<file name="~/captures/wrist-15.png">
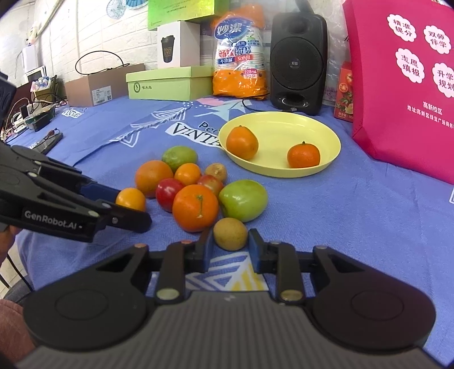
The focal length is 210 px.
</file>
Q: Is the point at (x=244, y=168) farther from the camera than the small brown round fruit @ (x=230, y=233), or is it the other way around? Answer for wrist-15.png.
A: The point at (x=244, y=168)
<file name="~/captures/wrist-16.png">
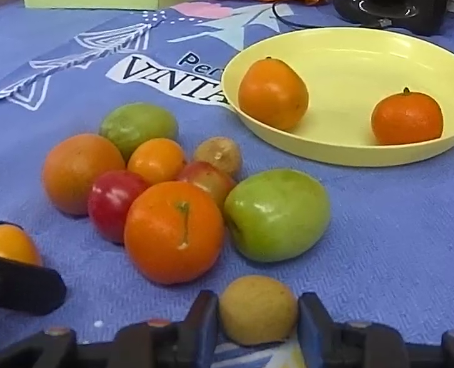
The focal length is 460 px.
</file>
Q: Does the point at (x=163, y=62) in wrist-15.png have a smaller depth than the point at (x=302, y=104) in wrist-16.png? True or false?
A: False
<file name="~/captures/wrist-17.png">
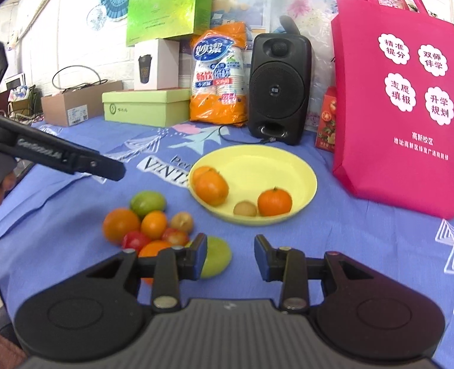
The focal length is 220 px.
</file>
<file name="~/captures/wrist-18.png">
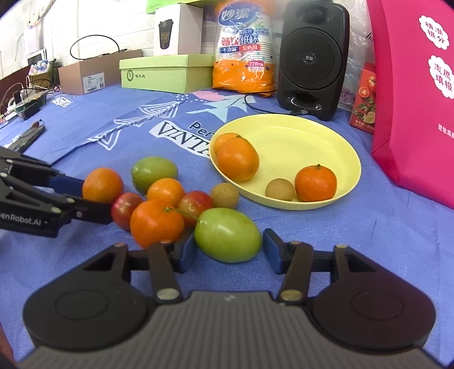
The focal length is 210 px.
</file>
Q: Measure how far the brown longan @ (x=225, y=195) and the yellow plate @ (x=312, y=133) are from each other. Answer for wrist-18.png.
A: About 19.1 cm
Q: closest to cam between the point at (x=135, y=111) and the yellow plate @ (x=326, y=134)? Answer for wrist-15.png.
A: The yellow plate @ (x=326, y=134)
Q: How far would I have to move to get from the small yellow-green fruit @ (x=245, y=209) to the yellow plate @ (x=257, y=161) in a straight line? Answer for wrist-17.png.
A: About 14.5 cm
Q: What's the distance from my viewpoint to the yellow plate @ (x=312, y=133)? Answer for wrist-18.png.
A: About 29.2 cm
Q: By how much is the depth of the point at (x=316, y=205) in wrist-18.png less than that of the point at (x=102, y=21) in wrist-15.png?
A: 49.5 cm
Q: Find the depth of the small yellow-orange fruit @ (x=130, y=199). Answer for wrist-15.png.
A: About 17.6 cm
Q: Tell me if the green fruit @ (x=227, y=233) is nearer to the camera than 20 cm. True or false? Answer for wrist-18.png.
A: True
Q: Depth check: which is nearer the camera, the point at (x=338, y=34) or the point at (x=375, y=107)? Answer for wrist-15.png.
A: The point at (x=375, y=107)
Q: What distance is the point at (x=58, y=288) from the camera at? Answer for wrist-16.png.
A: About 16.9 cm
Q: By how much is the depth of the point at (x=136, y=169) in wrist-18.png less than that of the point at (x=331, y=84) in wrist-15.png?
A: 27.7 cm
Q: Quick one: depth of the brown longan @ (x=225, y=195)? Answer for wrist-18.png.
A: About 17.7 cm
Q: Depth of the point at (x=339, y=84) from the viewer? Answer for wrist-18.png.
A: About 30.5 cm
